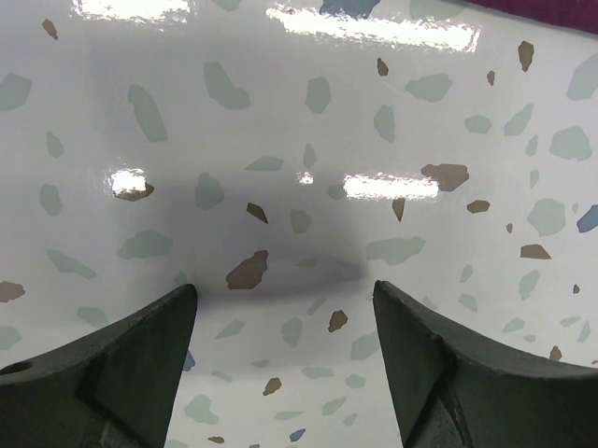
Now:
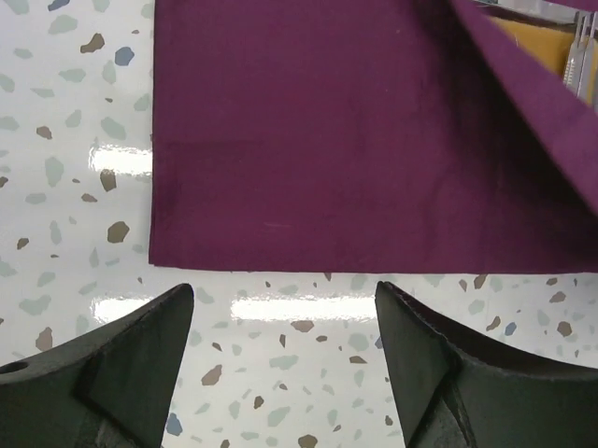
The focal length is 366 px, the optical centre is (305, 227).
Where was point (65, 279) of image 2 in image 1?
out of view
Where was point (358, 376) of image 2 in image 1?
[527, 282]
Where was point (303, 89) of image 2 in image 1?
out of view
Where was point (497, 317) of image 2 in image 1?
out of view
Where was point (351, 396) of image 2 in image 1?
[506, 314]
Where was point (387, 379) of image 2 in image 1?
[576, 289]
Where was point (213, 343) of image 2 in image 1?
[250, 206]
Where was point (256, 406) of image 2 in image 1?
[333, 327]
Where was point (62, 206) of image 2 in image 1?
out of view
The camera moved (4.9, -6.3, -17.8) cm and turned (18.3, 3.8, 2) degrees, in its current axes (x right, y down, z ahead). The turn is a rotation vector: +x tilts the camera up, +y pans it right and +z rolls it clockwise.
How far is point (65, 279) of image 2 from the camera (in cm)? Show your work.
Same point in image 1: out of view, so can't triangulate
Depth by eye ~ 28.0 cm
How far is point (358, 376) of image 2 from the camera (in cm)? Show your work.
Same point in image 1: (527, 282)
Lens distortion: small
Corrected for the turn = (527, 282) rotated by (-18.3, -3.8, -2) degrees = (519, 399)
Disparity in x = 519 - 358 = 161 px
Pixels from centre = 519 - 305 = 214 px
Depth = (focal length * move right - pixels from centre * move ahead) / disparity = (366 * 4.9 - 214 * (-17.8)) / 161 = (1793.4 - (-3809.2)) / 161 = 5602.6 / 161 = 34.8 cm
